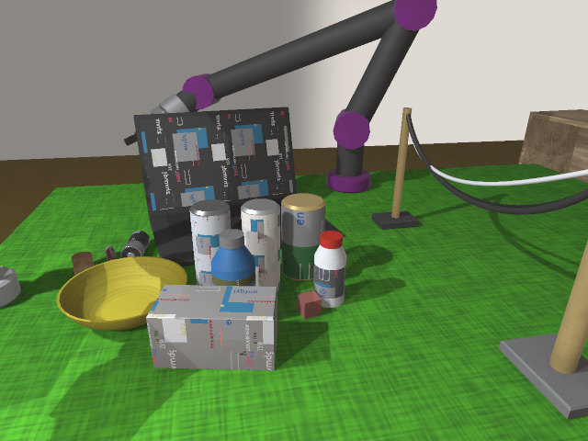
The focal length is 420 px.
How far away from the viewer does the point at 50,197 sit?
0.967m

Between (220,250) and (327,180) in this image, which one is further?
(327,180)

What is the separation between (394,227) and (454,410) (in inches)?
17.34

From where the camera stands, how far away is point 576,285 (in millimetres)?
420

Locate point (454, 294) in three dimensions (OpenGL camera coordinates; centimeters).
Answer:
(23.4, -10.8, -61.5)

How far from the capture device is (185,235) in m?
0.759

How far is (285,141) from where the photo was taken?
3.075ft

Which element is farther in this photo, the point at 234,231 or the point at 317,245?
the point at 317,245

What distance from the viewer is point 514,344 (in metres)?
0.491

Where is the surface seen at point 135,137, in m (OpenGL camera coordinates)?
(-0.407, 0.214, -1.082)

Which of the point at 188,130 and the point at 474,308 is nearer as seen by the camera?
the point at 474,308

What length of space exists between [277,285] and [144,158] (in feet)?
1.354

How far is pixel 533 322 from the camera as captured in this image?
0.556 meters

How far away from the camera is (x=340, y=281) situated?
1.869ft

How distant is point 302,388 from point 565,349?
27.8 centimetres

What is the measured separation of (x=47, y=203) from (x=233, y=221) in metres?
0.448

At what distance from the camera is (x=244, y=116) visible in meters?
0.897
